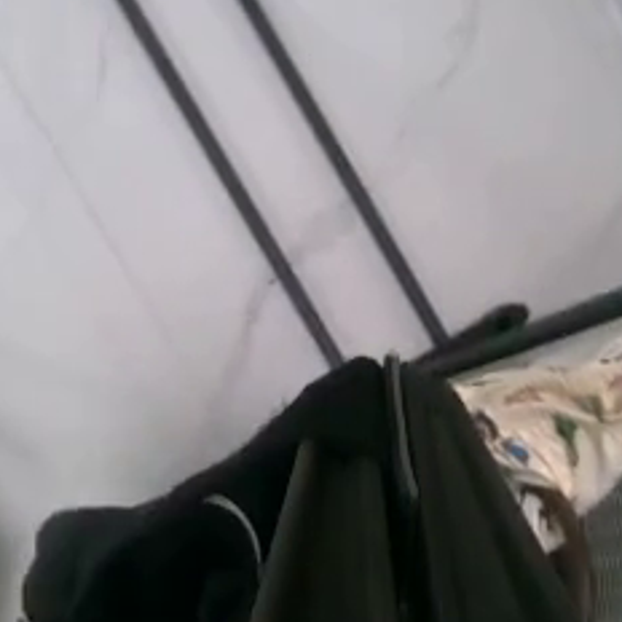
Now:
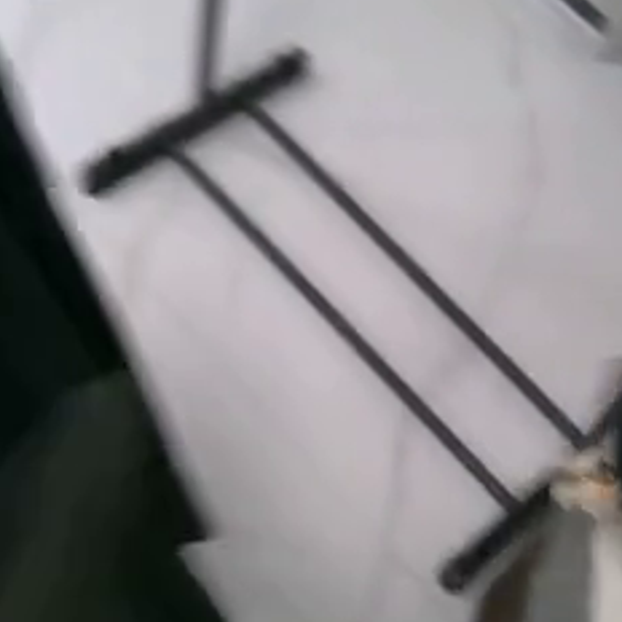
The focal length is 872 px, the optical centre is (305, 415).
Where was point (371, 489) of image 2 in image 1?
[212, 348]
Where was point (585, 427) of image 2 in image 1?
[452, 328]
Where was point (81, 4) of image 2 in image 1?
out of view
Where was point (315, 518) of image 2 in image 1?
[143, 369]
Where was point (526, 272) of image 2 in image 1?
[431, 143]
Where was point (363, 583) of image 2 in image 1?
[182, 448]
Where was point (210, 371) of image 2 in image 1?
[52, 173]
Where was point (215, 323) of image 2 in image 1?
[69, 116]
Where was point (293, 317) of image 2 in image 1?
[163, 132]
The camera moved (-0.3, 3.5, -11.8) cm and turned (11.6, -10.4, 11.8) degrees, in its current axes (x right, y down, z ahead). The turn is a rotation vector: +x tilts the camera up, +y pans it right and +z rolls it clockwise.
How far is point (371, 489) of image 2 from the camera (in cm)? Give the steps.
Match in image 1: (212, 348)
Lens distortion: small
Without the rotation = (212, 348) rotated by (-11.6, 10.4, -11.8) degrees = (377, 529)
Parallax in y = 529 - 489 = 40 px
Pixels from centre = 529 - 415 = 114 px
Depth = (focal length · move down - pixels from centre · move ahead) / parallax = (872 · 3.5 - 114 · (-11.8)) / 40 = (3052 - (-1345.2)) / 40 = 4397.2 / 40 = 109.9 cm
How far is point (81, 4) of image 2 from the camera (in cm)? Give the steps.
Match in image 1: out of view, so can't triangulate
Depth ≈ 132.4 cm
